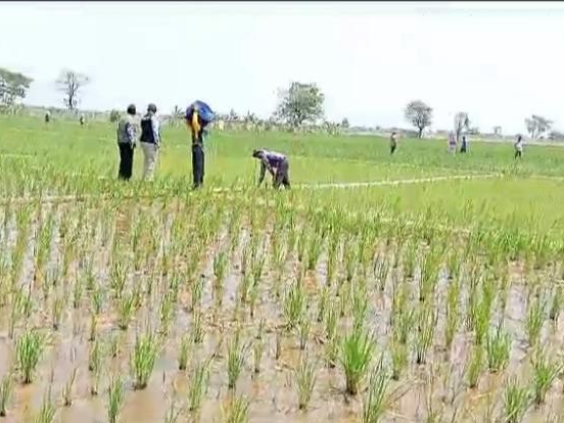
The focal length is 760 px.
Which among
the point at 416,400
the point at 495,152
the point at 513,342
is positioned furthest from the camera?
the point at 495,152

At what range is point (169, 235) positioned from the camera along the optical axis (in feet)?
19.4

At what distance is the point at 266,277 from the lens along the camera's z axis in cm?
493

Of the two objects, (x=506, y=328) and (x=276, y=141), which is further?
(x=276, y=141)

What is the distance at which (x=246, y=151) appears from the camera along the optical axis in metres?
20.4

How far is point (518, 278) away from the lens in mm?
5409

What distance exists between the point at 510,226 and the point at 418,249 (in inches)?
66.5

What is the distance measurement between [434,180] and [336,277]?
8813mm

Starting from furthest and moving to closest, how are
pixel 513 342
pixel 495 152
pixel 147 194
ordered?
pixel 495 152 > pixel 147 194 > pixel 513 342

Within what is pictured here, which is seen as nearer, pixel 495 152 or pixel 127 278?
pixel 127 278

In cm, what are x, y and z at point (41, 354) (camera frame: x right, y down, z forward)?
(-97, 58, 303)

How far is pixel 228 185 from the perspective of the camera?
9737 mm

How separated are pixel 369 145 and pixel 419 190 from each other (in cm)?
1908

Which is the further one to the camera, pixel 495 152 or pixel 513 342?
pixel 495 152

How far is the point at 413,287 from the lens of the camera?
191 inches

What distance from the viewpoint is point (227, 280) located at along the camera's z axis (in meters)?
4.78

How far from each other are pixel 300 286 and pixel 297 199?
363 centimetres

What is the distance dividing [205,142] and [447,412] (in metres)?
6.57

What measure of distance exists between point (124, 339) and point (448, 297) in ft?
6.33

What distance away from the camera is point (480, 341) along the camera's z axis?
3.67m

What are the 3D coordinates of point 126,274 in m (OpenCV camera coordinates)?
(-0.93, 0.38, 4.49)

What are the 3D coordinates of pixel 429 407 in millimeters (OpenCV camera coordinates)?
(541, 719, 2809)

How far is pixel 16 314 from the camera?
11.7ft
